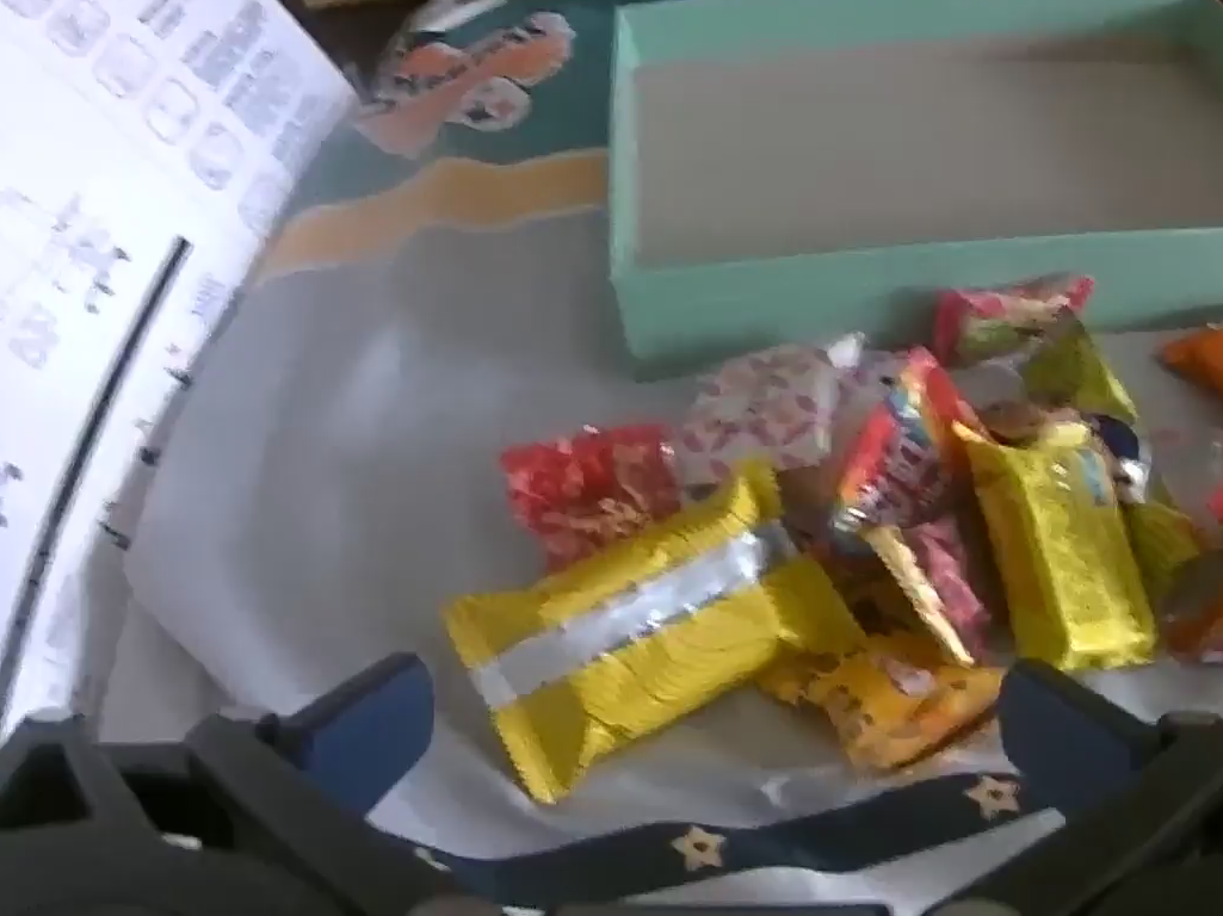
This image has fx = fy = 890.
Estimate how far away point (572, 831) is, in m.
0.259
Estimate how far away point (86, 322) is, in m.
0.356
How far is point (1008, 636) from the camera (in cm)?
26.7
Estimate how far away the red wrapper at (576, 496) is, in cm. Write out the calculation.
Physical span ≈ 5.9 cm
Edges: (513, 514), (673, 470)
Span in pixels = √((673 - 513)² + (514 - 470)²) = 166 px
Depth = focal length × physical span / span in pixels = 890 × 5.9 / 166 = 31.6 cm
